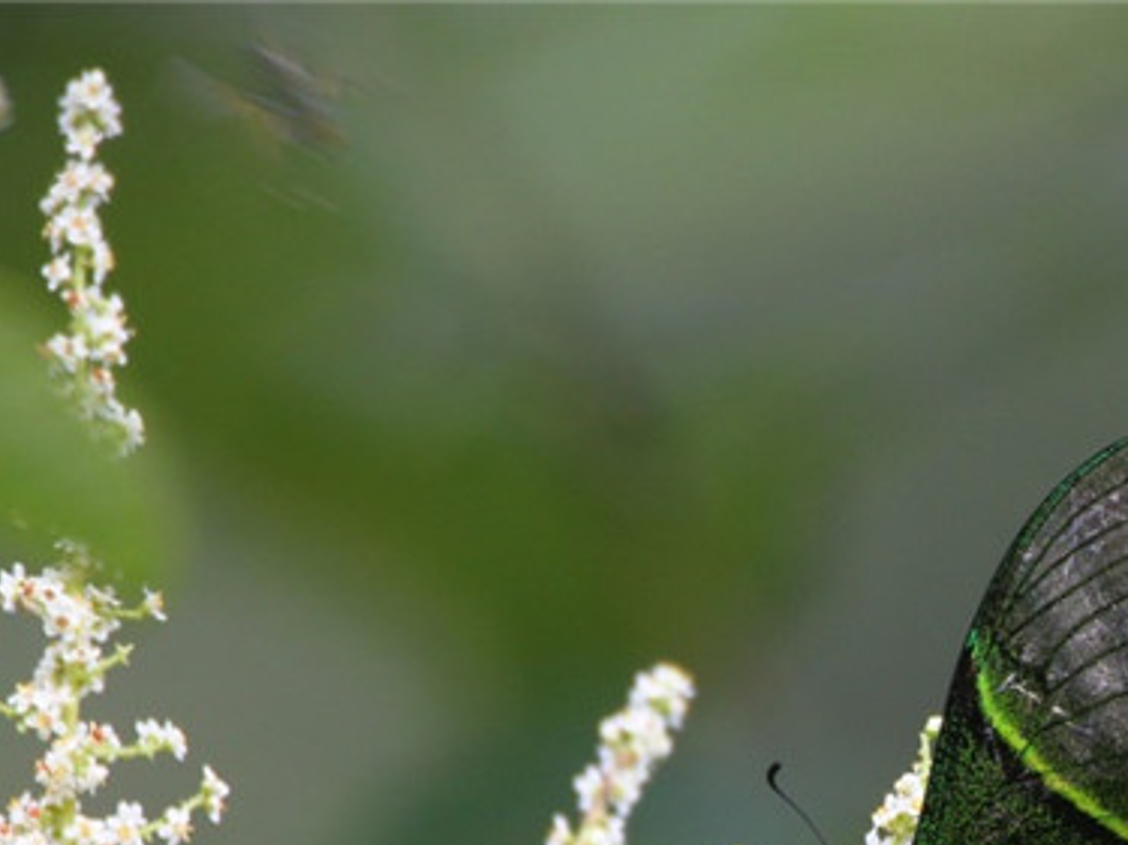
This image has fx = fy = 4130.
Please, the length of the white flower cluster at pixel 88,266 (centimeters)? 3.6 centimetres.
